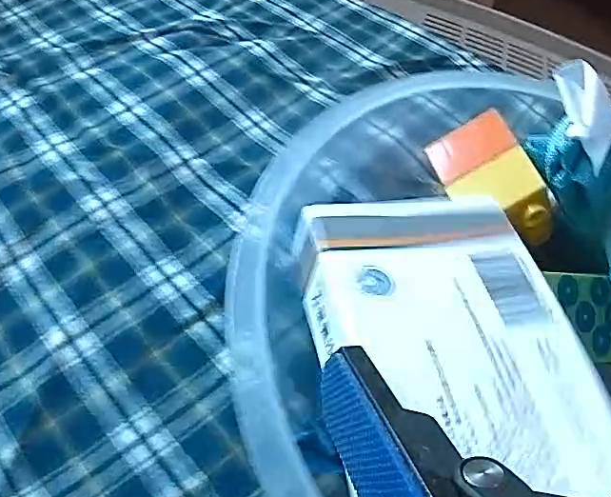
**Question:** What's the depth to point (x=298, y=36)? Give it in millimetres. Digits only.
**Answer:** 286

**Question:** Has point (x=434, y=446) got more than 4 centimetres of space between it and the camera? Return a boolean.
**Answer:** True

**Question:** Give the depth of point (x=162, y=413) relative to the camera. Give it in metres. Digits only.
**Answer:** 0.162

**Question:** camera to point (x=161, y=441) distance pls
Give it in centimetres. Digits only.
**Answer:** 15.7

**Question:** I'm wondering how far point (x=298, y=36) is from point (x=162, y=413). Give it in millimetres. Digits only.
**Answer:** 202

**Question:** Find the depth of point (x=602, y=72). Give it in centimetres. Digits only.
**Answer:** 57.1

